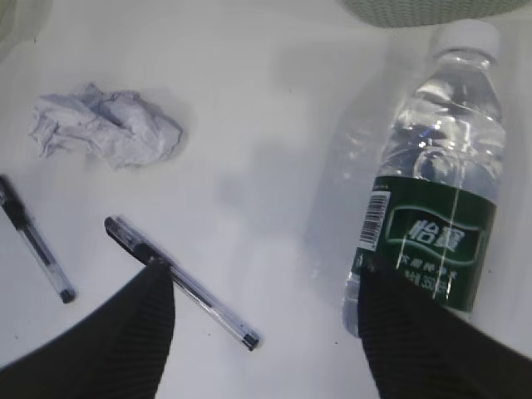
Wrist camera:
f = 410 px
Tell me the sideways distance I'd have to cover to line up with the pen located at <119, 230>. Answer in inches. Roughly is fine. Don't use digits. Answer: Four inches left.
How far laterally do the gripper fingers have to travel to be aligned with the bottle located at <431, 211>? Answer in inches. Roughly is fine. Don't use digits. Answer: Three inches right.
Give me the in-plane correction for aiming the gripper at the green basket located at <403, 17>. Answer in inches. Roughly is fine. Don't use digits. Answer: Four inches right and two inches up.
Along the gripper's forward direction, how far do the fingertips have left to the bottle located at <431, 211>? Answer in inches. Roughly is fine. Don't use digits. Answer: Three inches.
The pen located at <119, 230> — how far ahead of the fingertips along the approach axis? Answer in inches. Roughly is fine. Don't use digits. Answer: Seven inches.
